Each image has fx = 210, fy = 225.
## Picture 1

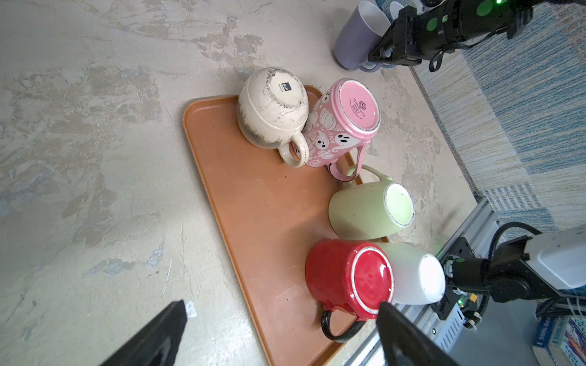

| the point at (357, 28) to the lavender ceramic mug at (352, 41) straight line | 2.4 cm |
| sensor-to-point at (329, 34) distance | 48.9 cm |
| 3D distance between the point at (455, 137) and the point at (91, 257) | 85.0 cm |
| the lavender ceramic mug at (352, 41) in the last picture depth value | 41.7 cm |
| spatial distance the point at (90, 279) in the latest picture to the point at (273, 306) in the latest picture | 20.6 cm |
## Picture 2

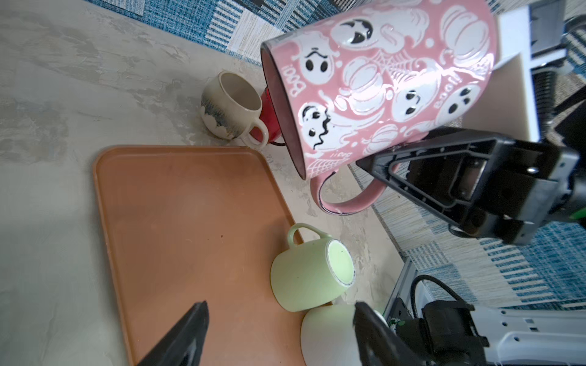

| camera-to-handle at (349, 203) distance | 17.3 cm |
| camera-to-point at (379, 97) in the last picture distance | 11.0 cm |
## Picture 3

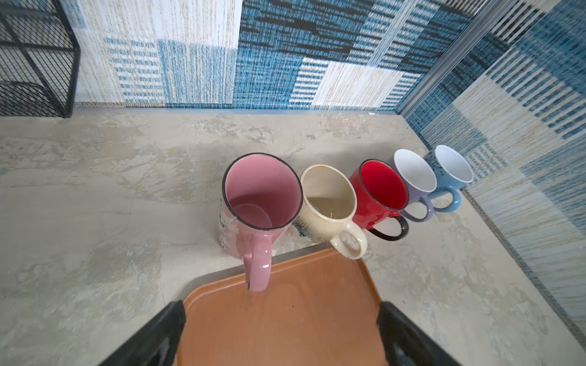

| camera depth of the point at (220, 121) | 40.5 cm |
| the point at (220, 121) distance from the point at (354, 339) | 39.5 cm |
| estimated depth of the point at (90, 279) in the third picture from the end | 21.0 cm |
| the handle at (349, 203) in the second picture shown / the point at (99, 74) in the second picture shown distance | 38.2 cm |
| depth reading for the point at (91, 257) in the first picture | 21.4 cm |
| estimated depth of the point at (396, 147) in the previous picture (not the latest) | 15.0 cm |
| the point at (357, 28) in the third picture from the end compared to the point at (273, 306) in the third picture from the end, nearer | The point at (273, 306) in the third picture from the end |
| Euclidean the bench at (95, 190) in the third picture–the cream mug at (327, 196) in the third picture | 32.5 cm |
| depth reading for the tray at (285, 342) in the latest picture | 24.5 cm |
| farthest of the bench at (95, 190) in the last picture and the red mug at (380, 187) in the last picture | The red mug |
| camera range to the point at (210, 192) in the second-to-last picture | 31.6 cm |
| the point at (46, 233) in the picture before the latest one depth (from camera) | 19.0 cm |
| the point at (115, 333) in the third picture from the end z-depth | 20.7 cm |
